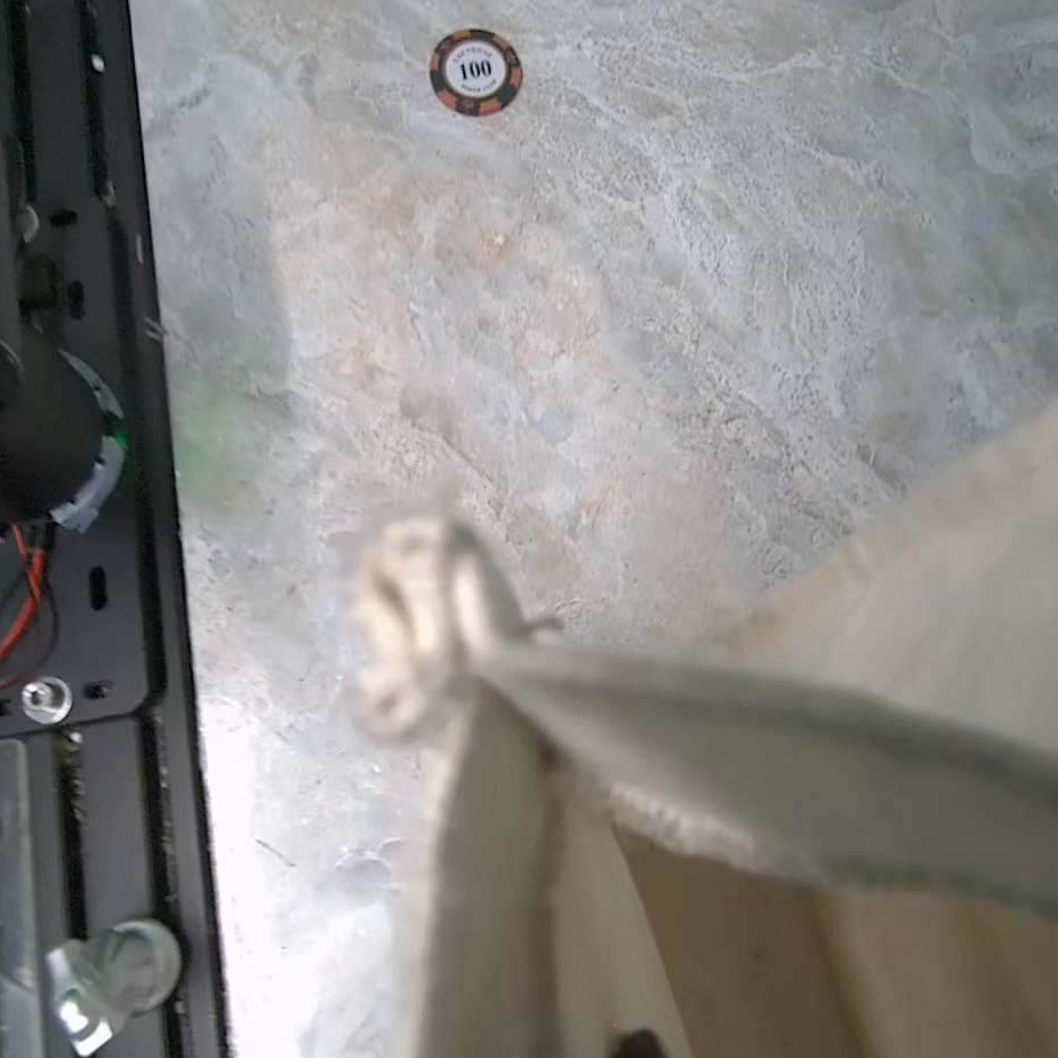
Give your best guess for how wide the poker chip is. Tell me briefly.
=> Around 42 mm across.
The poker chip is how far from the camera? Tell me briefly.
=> 347 mm.
